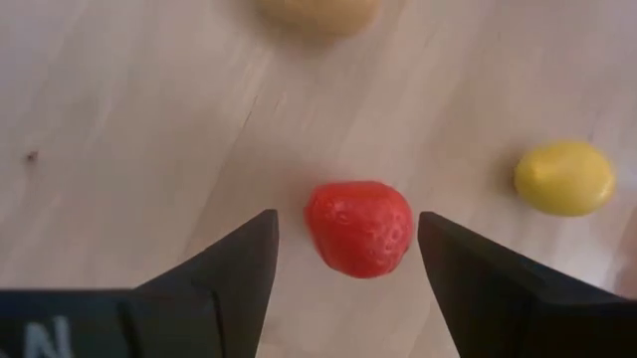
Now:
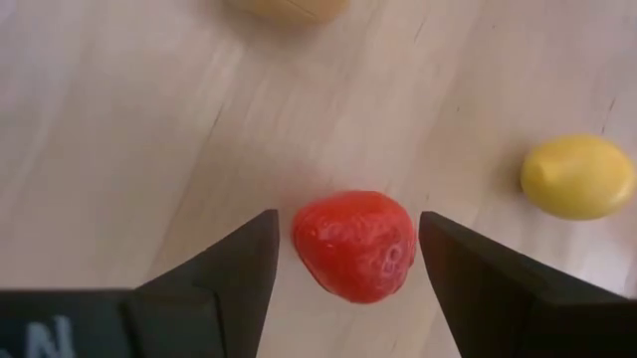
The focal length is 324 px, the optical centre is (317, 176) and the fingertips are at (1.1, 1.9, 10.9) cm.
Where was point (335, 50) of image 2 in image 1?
[356, 55]
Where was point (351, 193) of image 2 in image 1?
[362, 182]
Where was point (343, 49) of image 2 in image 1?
[363, 54]
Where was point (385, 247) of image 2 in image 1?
[388, 229]
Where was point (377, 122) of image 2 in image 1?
[389, 123]
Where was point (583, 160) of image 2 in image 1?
[570, 164]
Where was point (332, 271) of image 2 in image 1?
[339, 247]
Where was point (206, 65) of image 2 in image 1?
[242, 67]
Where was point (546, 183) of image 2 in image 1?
[537, 184]
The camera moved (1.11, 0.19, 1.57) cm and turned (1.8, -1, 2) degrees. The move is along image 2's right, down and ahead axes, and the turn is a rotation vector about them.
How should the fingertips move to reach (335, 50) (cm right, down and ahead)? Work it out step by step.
Same point in image 1: (356, 55)
Lens distortion: small
With the camera's turn undone = (356, 55) rotated by (-1.8, 1, -2) degrees = (357, 65)
Shift in x = 357 - 335 = 22 px
Pixels from centre = 357 - 317 = 40 px
Depth = (focal length · move right - pixels from centre · move ahead) / shift = (324 · 1.11 - 40 · 1.57) / 22 = (359.64 - 62.8) / 22 = 296.84 / 22 = 13.5 cm
Right of the camera = (x - centre x) · depth / focal length = (335 - 317) · 13.5 / 324 = 0.8 cm
Down from the camera = (y - centre y) · depth / focal length = (50 - 176) · 13.5 / 324 = -5.2 cm
From the fingertips = (right, down, depth) - fingertips = (0.8, -5.2, 13.5) - (1.1, 1.9, 10.9) = (-0.3, -7.1, 2.6) cm
Between the fingers? no
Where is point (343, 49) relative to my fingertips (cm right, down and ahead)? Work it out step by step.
Same point in image 1: (363, 54)
Lens distortion: small
With the camera's turn undone = (363, 54) rotated by (-1.8, 1, -2) degrees = (364, 64)
Shift in x = 364 - 343 = 21 px
Pixels from centre = 364 - 317 = 47 px
Depth = (focal length · move right - pixels from centre · move ahead) / shift = (324 · 1.11 - 47 · 1.57) / 21 = (359.64 - 73.79) / 21 = 285.85 / 21 = 13.6 cm
Right of the camera = (x - centre x) · depth / focal length = (343 - 317) · 13.6 / 324 = 1.1 cm
Down from the camera = (y - centre y) · depth / focal length = (49 - 176) · 13.6 / 324 = -5.3 cm
From the fingertips = (right, down, depth) - fingertips = (1.1, -5.3, 13.6) - (1.1, 1.9, 10.9) = (0.0, -7.2, 2.7) cm
Between the fingers? no
